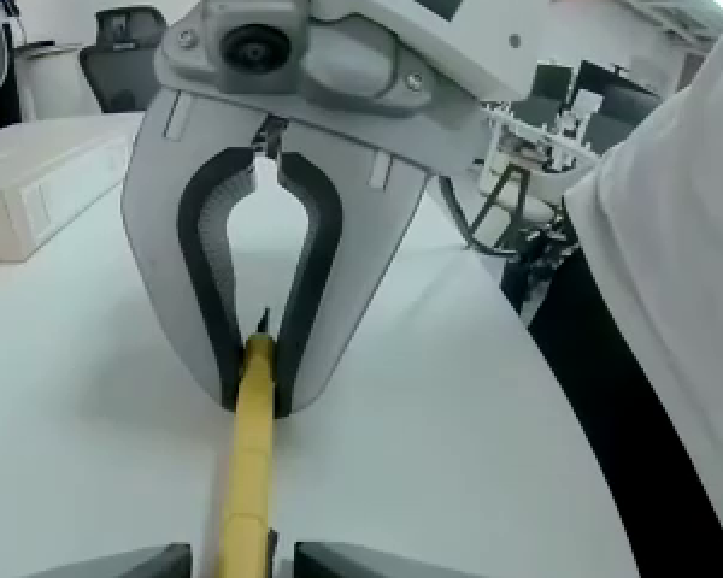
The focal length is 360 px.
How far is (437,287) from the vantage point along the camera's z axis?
26.4cm

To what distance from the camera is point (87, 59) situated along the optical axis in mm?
1259

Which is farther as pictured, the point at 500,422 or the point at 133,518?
the point at 500,422

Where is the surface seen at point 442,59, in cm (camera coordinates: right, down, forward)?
(2.7, -6.7, 10.6)

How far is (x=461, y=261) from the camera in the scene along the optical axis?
0.313m

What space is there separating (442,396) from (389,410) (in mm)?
31

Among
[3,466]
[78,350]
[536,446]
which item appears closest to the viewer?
[3,466]

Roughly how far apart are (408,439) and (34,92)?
8.128ft

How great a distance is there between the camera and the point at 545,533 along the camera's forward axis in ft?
0.412

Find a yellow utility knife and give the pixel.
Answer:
(242, 487)

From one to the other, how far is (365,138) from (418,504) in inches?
4.97

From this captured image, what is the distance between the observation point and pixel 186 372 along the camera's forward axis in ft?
0.484

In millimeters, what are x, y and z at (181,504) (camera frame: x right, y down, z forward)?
(-57, 73, 97)

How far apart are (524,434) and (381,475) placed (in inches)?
3.10

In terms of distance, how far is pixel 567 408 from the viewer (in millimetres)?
192

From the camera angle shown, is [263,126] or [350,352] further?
[350,352]

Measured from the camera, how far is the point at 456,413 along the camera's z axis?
0.169 meters

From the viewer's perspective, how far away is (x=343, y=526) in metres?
0.109
